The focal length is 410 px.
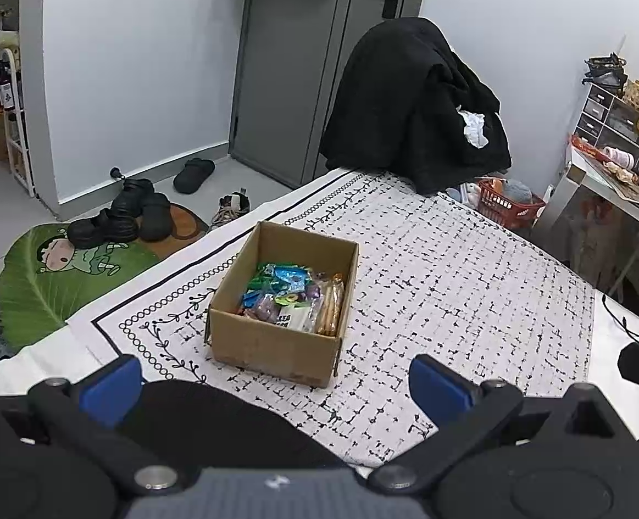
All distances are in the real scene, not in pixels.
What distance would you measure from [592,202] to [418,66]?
0.693 meters

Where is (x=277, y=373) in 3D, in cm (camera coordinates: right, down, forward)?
(-5.0, 14.0, 48.7)

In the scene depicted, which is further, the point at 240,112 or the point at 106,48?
the point at 240,112

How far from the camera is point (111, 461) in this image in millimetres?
59

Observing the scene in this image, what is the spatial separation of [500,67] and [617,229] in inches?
24.41

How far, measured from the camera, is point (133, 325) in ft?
1.661

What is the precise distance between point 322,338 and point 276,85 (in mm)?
1490

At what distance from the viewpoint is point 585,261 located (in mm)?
1053

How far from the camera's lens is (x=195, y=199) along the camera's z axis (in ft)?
5.312

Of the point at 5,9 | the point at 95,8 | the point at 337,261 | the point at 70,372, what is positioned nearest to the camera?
the point at 70,372

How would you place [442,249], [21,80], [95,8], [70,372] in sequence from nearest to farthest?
[70,372] → [442,249] → [95,8] → [21,80]

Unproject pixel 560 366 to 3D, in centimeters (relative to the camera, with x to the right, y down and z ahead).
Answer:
(41.1, 17.6, 58.7)

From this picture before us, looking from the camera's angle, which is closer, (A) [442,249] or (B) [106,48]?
(A) [442,249]

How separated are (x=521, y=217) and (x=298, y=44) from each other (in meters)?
1.120

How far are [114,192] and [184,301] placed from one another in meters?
1.132

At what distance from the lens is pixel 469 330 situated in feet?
2.027

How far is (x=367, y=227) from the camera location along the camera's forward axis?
802mm

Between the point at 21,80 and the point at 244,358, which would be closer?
the point at 244,358

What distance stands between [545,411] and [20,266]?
4.731 ft

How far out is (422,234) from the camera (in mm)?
815

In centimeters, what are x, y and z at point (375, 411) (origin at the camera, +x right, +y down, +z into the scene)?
(7.2, 18.5, 47.6)

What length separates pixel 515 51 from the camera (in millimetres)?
1072

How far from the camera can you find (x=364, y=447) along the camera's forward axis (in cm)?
43.0
